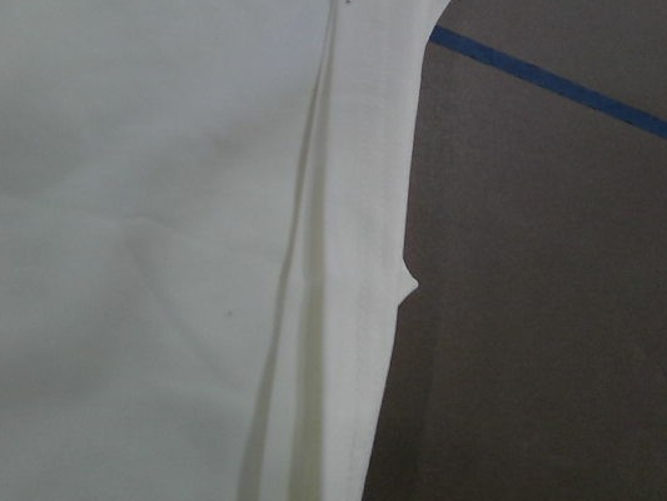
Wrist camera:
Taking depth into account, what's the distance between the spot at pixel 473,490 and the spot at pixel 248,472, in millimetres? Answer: 73 millimetres
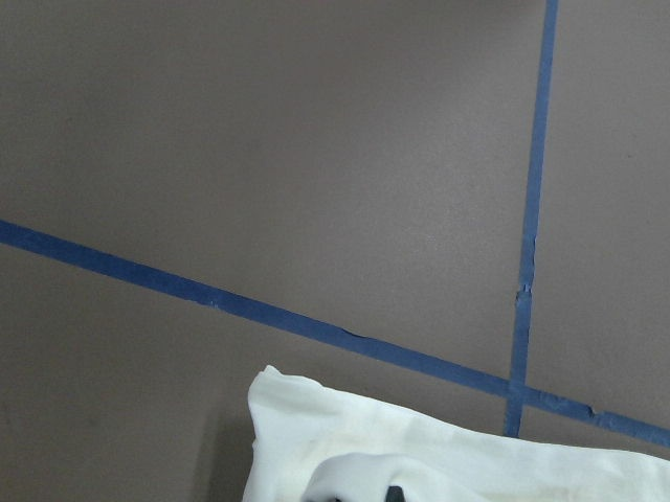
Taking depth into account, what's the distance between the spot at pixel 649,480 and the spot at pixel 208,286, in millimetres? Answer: 250 millimetres
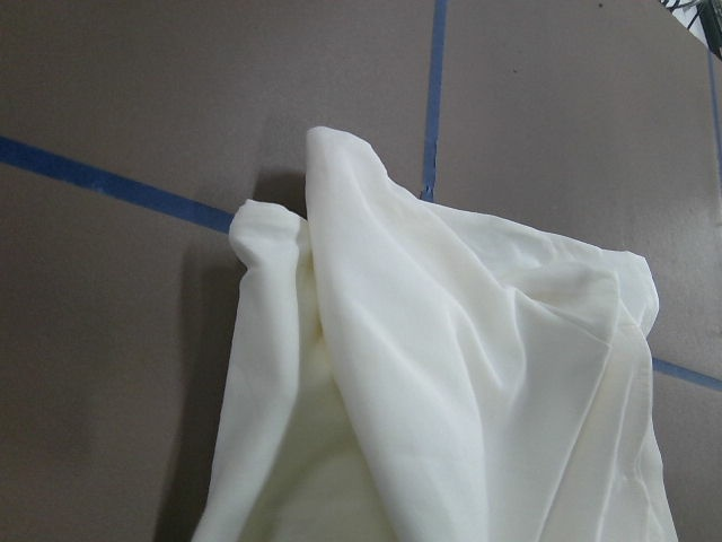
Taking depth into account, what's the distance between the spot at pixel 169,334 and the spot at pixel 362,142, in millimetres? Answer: 132 millimetres
